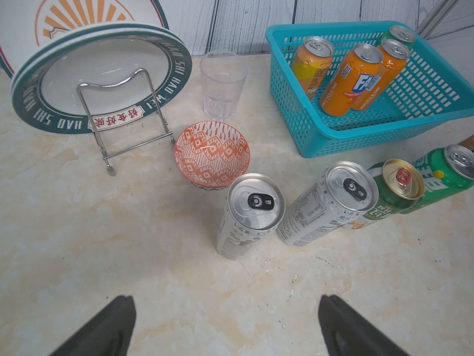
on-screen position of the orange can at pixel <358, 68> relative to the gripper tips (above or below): Above.
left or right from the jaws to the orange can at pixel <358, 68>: Right.
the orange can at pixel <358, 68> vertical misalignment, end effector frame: Up: 103 millimeters.
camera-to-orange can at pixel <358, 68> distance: 347 millimeters.
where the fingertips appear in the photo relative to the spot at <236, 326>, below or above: Above.
